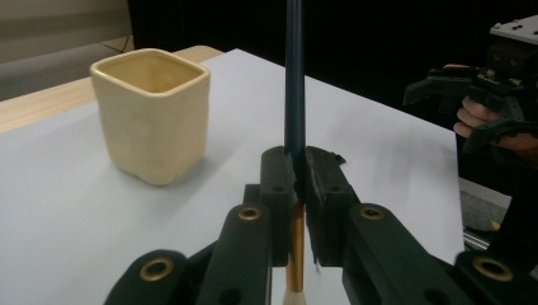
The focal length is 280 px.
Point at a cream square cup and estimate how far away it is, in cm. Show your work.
Position in the image: (150, 84)
Endpoints: (144, 48), (173, 181)
Apparent size = √((173 - 144)² + (181 - 48)²) = 136 px
True size ≈ 13.8 cm
Depth = focal length × true size / apparent size = 280 × 13.8 / 136 = 28.4 cm
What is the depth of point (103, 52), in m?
1.693
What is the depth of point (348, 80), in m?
0.937
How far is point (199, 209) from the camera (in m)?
0.276
